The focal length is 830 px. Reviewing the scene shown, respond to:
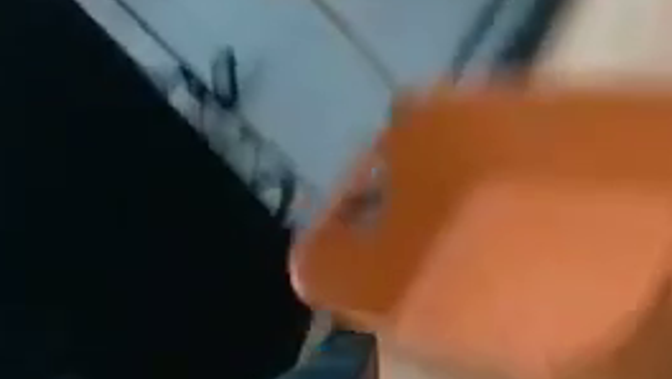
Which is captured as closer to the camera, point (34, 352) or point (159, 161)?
point (34, 352)

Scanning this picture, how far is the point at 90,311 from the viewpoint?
1431 mm

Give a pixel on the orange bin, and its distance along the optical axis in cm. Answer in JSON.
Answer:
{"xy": [525, 253], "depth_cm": 44.0}

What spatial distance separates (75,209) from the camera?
4.738 feet

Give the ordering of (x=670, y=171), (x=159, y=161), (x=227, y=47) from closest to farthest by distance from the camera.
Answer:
1. (x=670, y=171)
2. (x=159, y=161)
3. (x=227, y=47)

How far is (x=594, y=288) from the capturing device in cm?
39.7

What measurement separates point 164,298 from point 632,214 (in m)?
1.239

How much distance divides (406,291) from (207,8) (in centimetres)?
327.3

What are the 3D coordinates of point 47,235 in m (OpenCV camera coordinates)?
(-0.448, 0.076, 1.403)

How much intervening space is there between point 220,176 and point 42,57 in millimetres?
397

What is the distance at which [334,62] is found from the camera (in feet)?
8.670

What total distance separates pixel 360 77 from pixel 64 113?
1.162m

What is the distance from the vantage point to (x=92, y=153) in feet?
4.879

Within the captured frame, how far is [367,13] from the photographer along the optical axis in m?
2.653

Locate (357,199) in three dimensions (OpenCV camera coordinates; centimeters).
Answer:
(1.4, 0.6, 45.7)

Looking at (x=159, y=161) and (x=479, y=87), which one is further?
(x=159, y=161)

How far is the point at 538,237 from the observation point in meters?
0.442

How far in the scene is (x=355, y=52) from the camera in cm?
259.7
